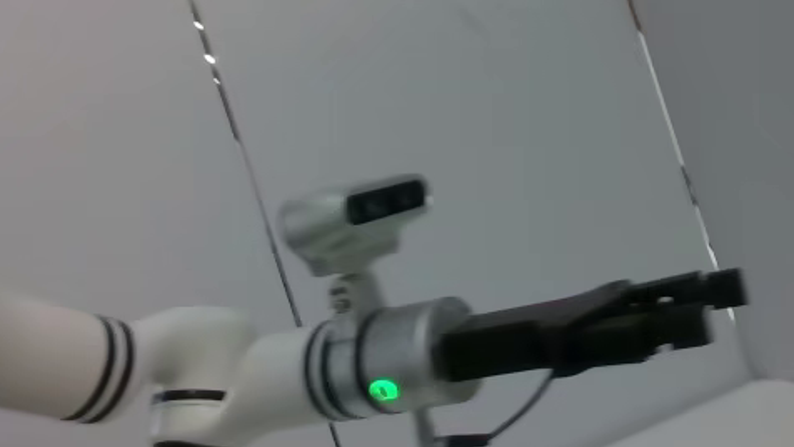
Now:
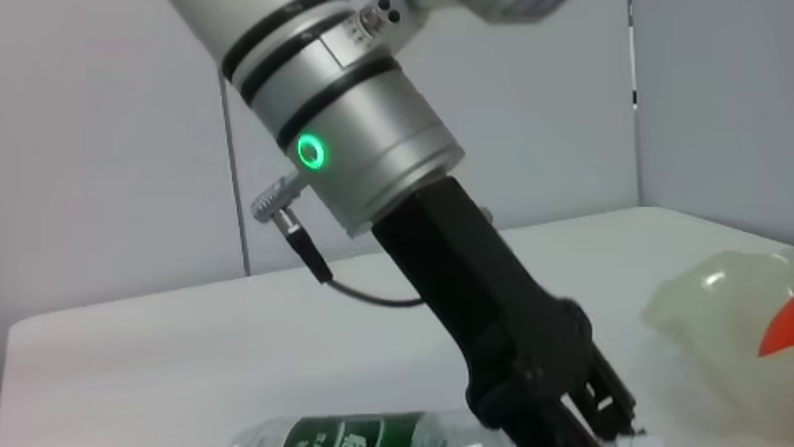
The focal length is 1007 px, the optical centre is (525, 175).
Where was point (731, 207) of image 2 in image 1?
out of view
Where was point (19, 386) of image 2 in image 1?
out of view
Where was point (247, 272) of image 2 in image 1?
out of view
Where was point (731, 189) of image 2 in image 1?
out of view
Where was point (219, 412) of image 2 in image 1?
out of view
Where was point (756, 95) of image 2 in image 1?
out of view
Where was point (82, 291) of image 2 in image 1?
out of view
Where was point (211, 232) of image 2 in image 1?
out of view
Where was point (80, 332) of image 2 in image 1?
out of view
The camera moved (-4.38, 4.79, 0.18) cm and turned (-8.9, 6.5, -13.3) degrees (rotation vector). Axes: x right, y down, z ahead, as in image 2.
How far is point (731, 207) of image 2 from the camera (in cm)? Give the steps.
Match in image 1: out of view, so can't triangulate
Depth by eye ≈ 92.5 cm
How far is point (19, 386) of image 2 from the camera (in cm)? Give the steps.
Match in image 1: out of view, so can't triangulate
Depth by eye ≈ 66.0 cm
